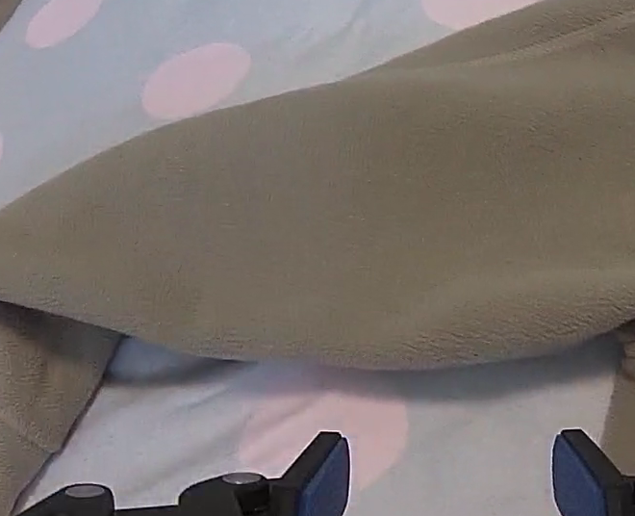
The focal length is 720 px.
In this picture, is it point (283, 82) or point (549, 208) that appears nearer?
point (549, 208)

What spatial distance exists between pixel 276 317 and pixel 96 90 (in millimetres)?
244

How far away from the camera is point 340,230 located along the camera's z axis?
1.033 ft

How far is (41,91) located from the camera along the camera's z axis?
0.478m

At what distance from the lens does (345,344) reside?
0.300 m

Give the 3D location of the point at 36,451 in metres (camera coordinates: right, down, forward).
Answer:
(-0.139, 0.090, 0.319)

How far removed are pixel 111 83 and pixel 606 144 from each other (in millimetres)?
322

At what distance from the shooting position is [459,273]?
29.8 cm

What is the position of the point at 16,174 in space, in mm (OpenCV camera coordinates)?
(-197, -53, 436)

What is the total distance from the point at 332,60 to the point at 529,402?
24.0 cm

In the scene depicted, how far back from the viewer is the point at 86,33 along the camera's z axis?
50.5 cm

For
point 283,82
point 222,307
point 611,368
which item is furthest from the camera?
point 283,82

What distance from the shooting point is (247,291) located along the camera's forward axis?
31.6cm

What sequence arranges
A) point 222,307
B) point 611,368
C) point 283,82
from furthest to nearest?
point 283,82
point 222,307
point 611,368

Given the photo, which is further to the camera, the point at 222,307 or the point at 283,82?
the point at 283,82

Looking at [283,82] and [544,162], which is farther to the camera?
[283,82]

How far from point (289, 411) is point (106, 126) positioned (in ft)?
0.763

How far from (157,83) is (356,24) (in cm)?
13.2

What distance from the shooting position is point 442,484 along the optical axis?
271 mm

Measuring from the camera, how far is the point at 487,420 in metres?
0.279

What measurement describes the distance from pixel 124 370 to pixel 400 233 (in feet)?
0.489

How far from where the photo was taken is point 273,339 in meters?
0.307

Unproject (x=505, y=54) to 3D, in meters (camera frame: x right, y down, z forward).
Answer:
(0.087, -0.098, 0.325)
